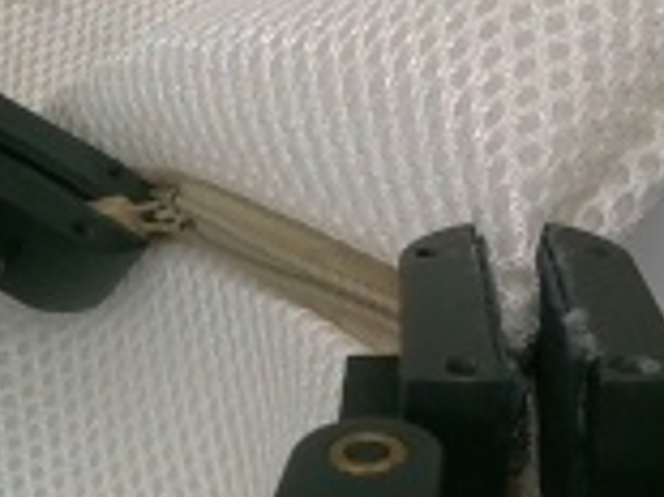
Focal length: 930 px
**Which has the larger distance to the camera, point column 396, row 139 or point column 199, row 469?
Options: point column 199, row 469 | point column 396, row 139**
point column 199, row 469

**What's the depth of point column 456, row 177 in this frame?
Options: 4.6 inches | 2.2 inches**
4.6 inches

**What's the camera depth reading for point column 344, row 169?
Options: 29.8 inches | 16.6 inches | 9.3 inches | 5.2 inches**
5.2 inches

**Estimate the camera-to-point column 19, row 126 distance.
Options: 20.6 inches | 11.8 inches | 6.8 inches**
6.8 inches

